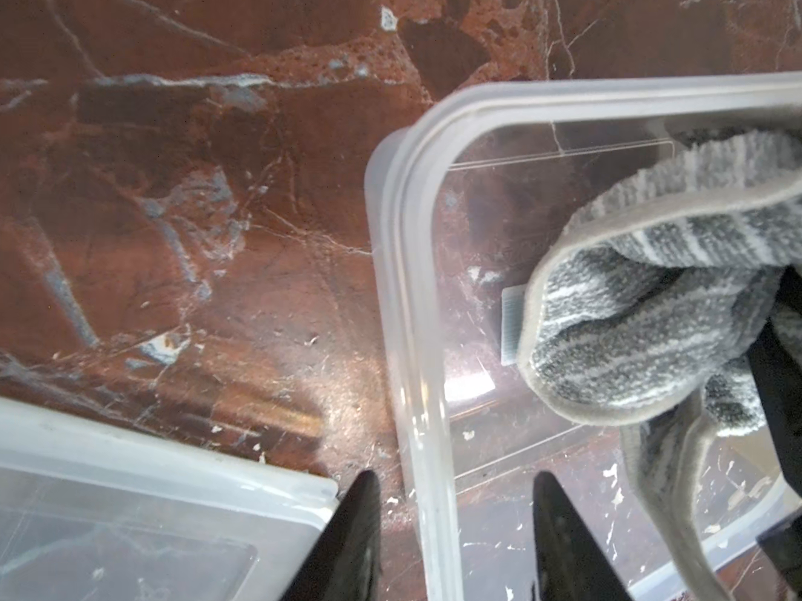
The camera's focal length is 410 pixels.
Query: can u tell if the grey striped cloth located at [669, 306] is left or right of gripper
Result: That's right.
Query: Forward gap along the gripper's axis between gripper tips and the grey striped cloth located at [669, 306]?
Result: The grey striped cloth located at [669, 306] is 50 millimeters ahead.
